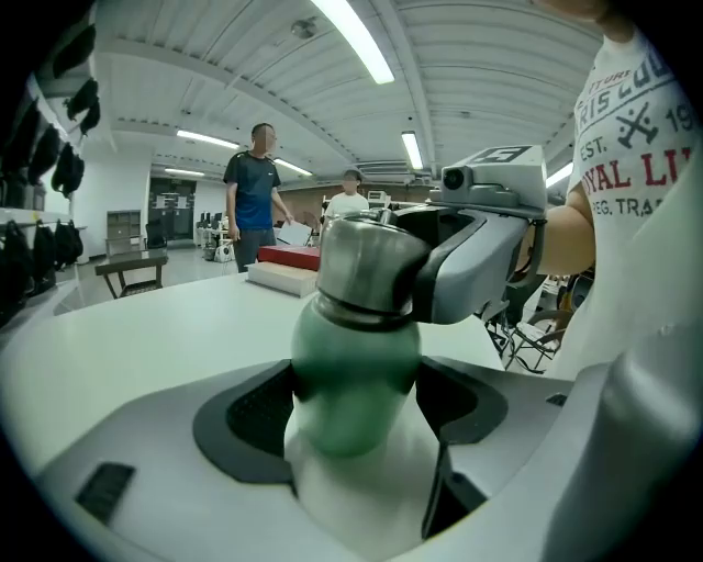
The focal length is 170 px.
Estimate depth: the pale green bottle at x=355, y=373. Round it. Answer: 7 centimetres
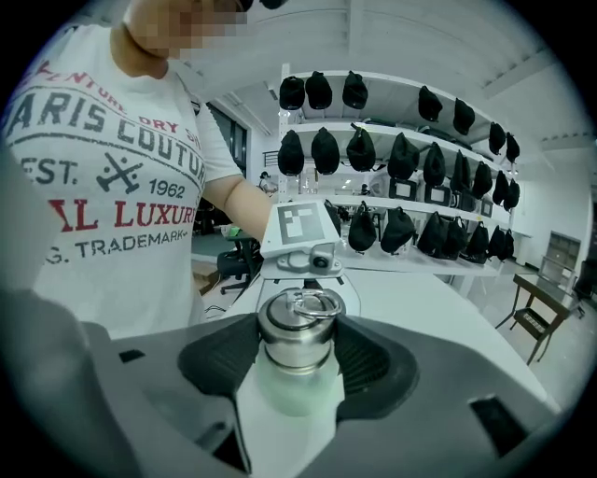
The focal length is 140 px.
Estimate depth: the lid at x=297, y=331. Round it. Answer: 8 centimetres
